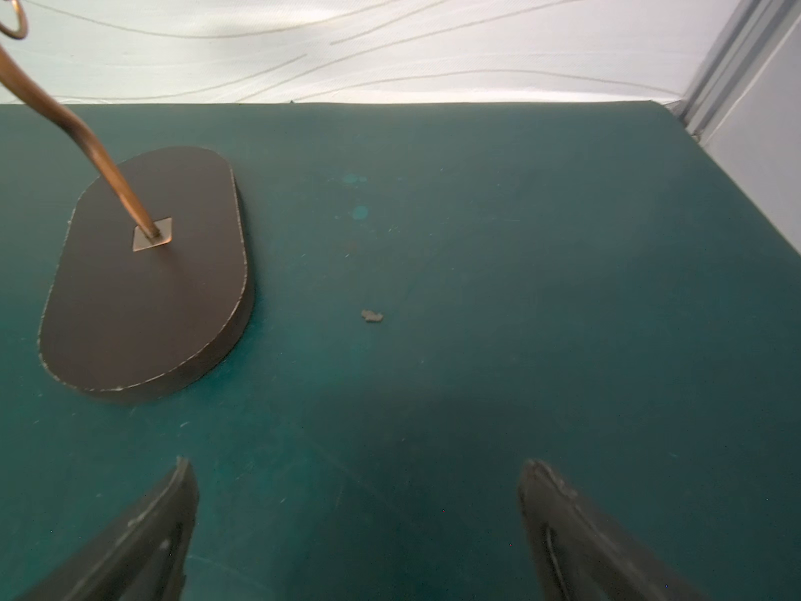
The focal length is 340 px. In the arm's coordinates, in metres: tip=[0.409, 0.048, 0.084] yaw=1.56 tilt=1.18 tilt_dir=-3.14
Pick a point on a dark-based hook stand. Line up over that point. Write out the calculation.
Dark-based hook stand: pixel (147, 275)
Going straight down, the gripper lands at: (359, 532)
Error right in the image ≈ -0.137 m
Error up in the image ≈ 0.128 m
Image right, in the arm's axes = (cos(yaw), sin(yaw)) = (cos(1.56), sin(1.56)) = (0.011, 1.000)
Image up, in the arm's axes = (-sin(yaw), cos(yaw)) = (-1.000, 0.011)
Move = error right × image right + error up × image up = -0.137 × (0.011, 1.000) + 0.128 × (-1.000, 0.011) = (-0.130, -0.136) m
New position = tip + move = (0.409, 0.048) + (-0.130, -0.136) = (0.279, -0.088) m
Length of the move = √((-0.130)² + (-0.136)²) = 0.188 m
Lined up already (within 0.02 m)? 0.188 ≥ 0.02, so no
